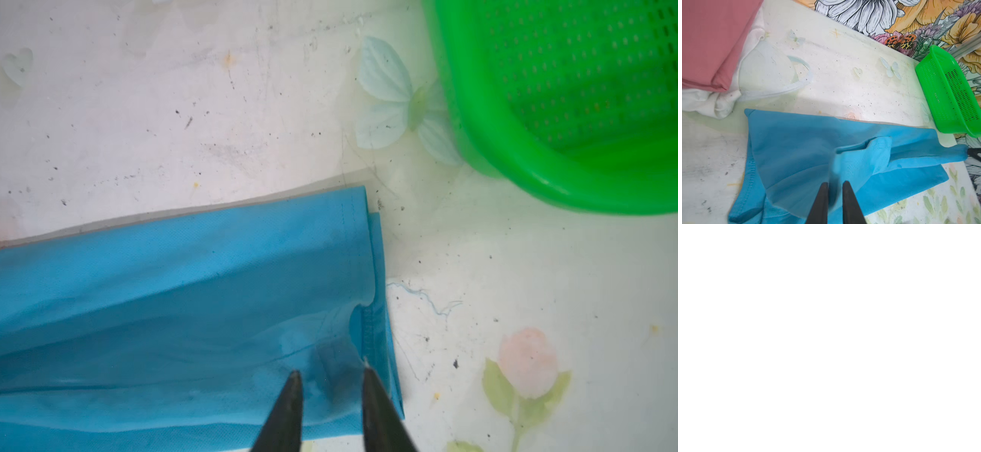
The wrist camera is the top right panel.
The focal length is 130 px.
Question: How much should the claw move across and up or down to aim at the folded salmon-pink t-shirt at pixel (696, 41)?
Answer: left by 19.1 centimetres, up by 9.0 centimetres

Question: Give the along-axis distance from the fingertip plane to the folded salmon-pink t-shirt at pixel (696, 41).
Answer: around 14.8 centimetres

